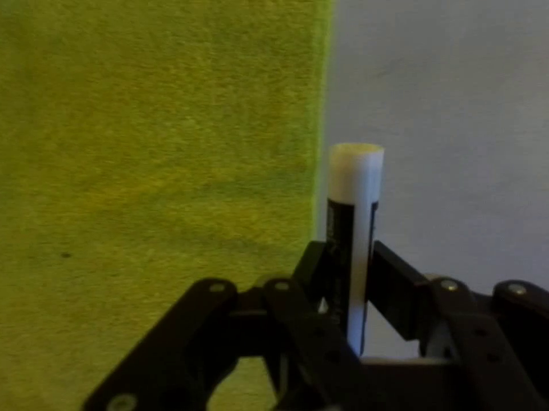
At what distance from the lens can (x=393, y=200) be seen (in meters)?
0.238

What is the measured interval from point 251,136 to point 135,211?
86mm

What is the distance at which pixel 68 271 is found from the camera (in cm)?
27.1

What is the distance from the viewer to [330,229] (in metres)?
0.153

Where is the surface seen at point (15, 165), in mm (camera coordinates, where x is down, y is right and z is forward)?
(-24, -156, 252)

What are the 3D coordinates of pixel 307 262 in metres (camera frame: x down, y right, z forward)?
(0.020, 0.011, 0.146)

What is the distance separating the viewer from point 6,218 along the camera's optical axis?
0.864 feet

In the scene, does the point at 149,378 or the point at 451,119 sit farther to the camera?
the point at 451,119

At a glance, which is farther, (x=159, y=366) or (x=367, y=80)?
(x=367, y=80)

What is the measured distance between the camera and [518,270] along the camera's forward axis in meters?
0.245

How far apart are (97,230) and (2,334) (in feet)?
0.374

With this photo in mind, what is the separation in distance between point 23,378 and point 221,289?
265mm

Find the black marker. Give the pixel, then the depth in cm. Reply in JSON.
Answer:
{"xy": [353, 245], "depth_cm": 14.9}

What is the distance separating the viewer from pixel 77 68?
230 mm

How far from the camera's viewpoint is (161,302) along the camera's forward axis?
273 millimetres

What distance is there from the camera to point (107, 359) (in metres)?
0.290

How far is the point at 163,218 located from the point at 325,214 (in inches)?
3.84

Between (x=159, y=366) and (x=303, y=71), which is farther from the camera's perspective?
(x=303, y=71)
